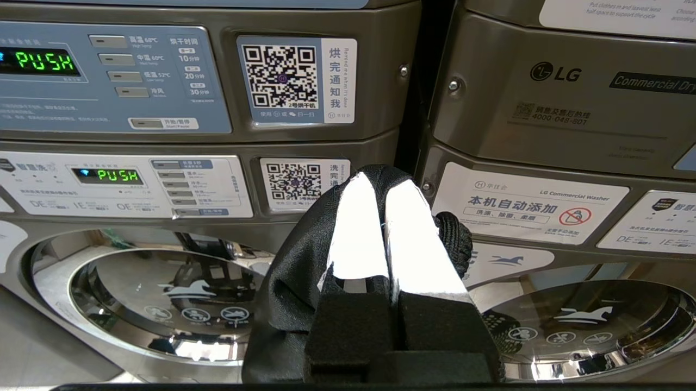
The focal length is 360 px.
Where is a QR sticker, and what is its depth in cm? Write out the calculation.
Pixel: (279, 64)
Opposite edges: (247, 76), (317, 77)
Size in the image = √((317 − 247)² + (77 − 76)²) = 70 px
Actual size ≈ 6.1 cm
Depth = focal length × actual size / size in the image = 360 × 6.1 / 70 = 31.4 cm
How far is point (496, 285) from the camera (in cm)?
54.4
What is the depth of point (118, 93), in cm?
30.9
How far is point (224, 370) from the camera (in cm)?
87.9
